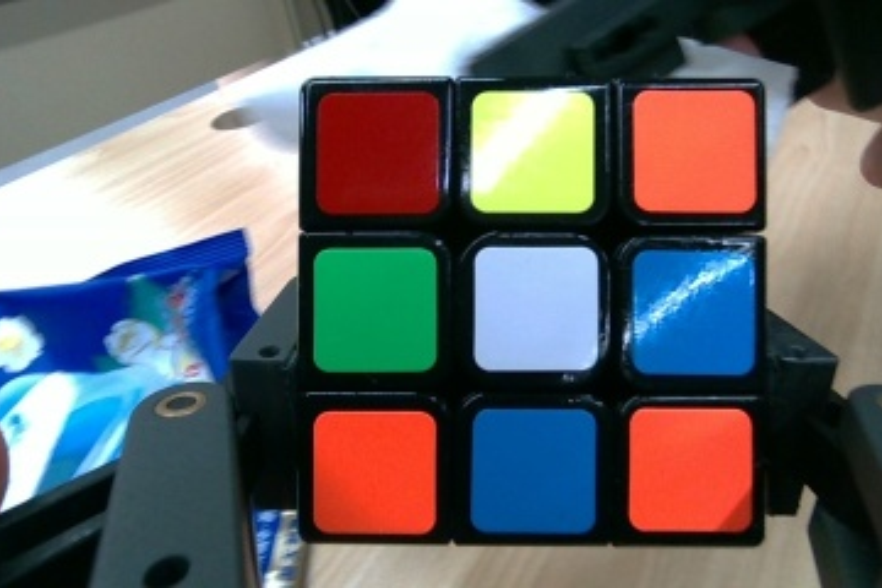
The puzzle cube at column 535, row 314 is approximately 6.1 centimetres in width.
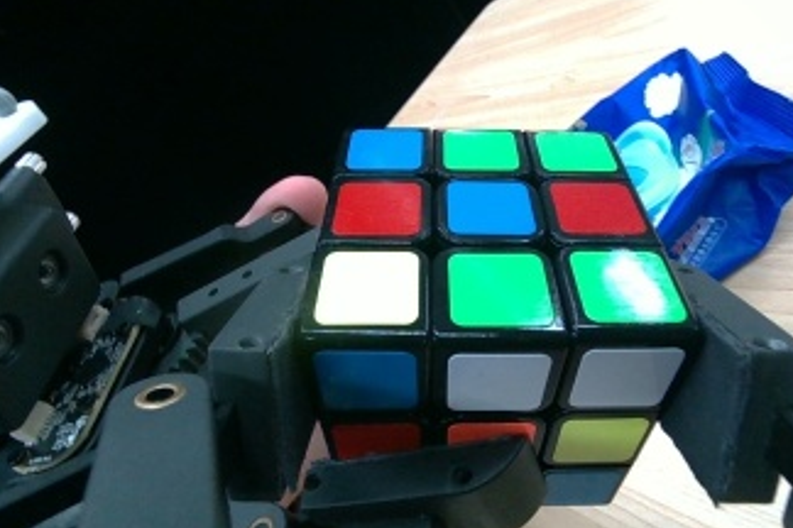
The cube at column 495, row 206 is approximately 5.3 centimetres in width.
